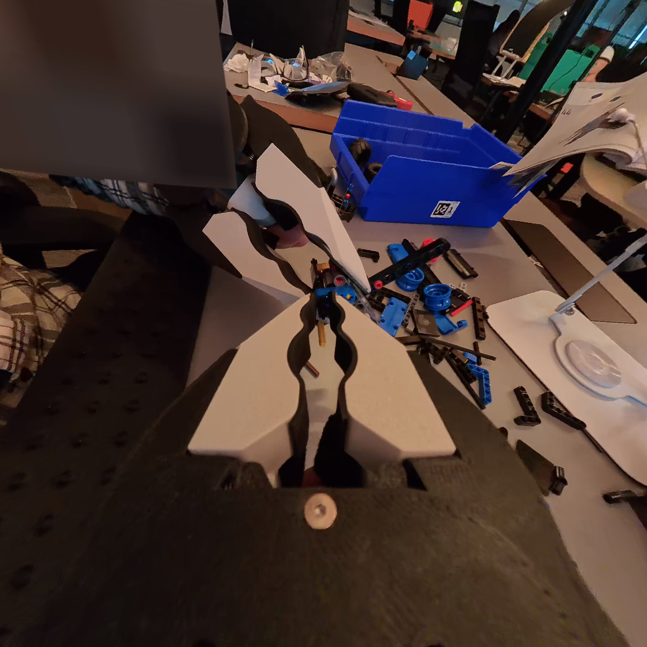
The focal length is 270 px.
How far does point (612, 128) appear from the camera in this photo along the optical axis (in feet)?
0.824

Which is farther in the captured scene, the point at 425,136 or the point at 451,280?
the point at 425,136

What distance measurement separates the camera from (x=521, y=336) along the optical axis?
33.8cm

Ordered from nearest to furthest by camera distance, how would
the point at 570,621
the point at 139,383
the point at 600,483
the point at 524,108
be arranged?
the point at 570,621
the point at 139,383
the point at 600,483
the point at 524,108

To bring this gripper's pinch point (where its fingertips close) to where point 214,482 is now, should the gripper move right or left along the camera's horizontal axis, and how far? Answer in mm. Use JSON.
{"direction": "left", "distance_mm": 23}

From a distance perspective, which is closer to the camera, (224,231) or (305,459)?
(224,231)

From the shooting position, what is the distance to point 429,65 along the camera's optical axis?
12.757 ft

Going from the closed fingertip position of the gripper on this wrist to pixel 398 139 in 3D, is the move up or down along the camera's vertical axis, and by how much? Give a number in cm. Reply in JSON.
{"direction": "up", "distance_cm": 34.3}

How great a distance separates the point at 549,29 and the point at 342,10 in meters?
2.580

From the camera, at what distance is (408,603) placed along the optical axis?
40 millimetres

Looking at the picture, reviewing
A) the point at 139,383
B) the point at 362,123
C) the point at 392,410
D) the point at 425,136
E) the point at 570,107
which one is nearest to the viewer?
the point at 392,410

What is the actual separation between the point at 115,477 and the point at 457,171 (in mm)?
494

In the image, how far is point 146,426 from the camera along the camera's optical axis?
0.186 meters

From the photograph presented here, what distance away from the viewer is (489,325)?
34.5 cm

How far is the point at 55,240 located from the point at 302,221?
0.458 meters

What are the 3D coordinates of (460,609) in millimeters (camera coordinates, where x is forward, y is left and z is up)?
(39, -20, -41)

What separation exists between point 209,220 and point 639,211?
35.2 centimetres

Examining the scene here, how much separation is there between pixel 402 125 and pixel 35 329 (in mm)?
609

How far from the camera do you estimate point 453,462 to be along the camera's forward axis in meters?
0.062

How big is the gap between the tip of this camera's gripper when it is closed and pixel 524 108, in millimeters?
1129

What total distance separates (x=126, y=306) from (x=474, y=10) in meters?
2.929

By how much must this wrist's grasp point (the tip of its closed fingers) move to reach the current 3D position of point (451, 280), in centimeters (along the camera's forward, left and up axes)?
(23.3, -18.2, 4.6)

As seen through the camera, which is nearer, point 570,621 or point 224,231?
point 570,621

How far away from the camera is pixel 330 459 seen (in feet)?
0.695

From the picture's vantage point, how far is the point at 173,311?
0.803ft

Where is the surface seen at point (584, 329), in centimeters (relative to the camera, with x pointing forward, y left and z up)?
(36.6, -35.2, -0.8)

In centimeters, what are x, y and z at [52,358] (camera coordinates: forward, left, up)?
(19.9, 19.9, -2.6)
